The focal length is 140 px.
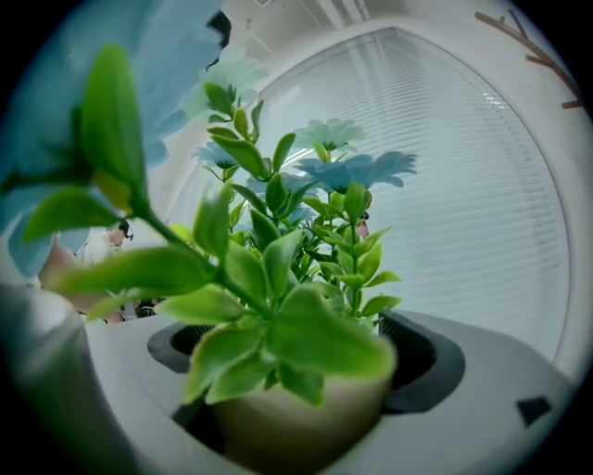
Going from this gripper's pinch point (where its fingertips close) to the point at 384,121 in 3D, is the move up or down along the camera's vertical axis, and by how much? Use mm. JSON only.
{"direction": "up", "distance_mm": 376}

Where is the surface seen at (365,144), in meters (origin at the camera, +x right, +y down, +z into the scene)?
(0.186, -0.251, 0.319)

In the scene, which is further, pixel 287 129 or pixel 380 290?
pixel 287 129

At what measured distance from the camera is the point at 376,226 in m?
0.301

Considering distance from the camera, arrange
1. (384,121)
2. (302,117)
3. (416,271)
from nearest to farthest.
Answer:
(416,271) < (384,121) < (302,117)

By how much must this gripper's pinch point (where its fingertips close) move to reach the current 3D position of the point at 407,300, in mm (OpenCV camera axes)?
(245, 85, 136)

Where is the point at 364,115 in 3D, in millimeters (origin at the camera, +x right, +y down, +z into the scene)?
(207, -372, 325)

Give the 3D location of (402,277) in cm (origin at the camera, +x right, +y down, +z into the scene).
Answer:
(22.8, 8.9, 25.5)

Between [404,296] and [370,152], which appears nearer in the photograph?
[404,296]

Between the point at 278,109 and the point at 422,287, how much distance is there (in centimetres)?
93.5

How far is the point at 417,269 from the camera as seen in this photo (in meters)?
0.238

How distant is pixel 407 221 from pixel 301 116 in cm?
56.7

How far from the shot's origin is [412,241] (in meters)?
0.250

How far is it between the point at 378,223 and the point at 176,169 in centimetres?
242.0

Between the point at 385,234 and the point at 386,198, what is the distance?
0.281ft

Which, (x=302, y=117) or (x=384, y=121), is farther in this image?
(x=302, y=117)

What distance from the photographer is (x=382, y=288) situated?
27.9 cm

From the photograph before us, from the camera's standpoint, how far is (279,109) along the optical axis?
0.581 m

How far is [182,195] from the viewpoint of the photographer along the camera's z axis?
1355 millimetres

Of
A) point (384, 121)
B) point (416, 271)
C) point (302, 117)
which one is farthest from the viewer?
point (302, 117)

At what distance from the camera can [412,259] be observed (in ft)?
0.810

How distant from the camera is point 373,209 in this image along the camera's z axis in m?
0.306

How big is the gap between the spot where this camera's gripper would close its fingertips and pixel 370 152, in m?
0.399

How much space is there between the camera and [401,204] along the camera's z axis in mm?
269

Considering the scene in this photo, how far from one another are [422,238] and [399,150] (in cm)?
22.1

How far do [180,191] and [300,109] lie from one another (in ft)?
5.955
